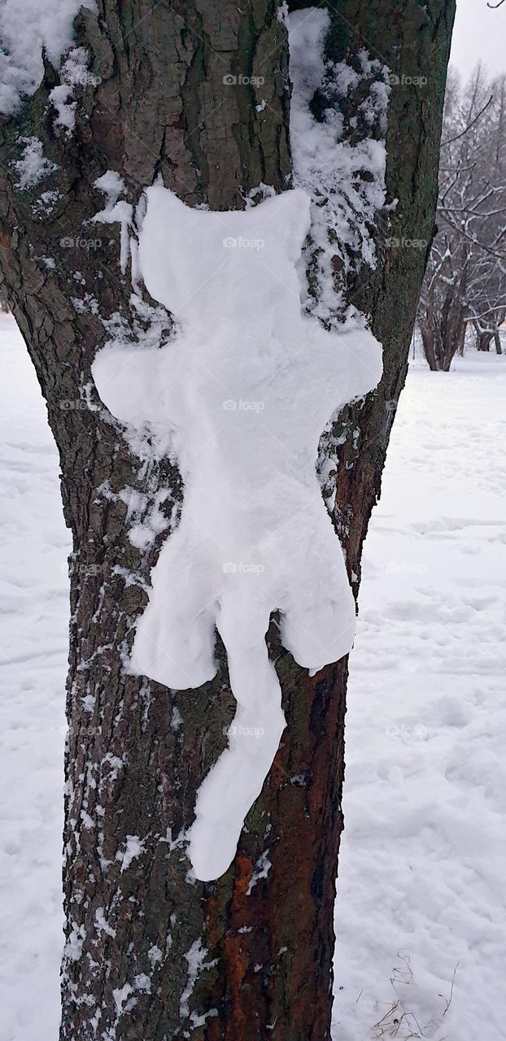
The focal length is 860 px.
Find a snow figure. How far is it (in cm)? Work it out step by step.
Location: (238, 476)
Endpoints: (223, 872), (233, 215)
Apparent span = sqrt((233 - 223)**2 + (872 - 215)**2) = 657 px
Real span ~ 84.0 cm
Distance = focal length * real span / apparent span = 860 * 84.0 / 657 = 110.0 cm
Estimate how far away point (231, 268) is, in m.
1.07
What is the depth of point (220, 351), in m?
1.07
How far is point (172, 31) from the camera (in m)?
1.03
